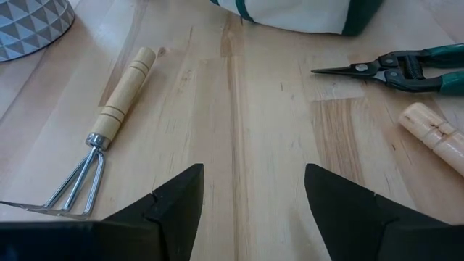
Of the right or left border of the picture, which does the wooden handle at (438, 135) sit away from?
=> Left
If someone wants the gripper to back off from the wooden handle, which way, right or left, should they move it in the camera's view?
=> Left
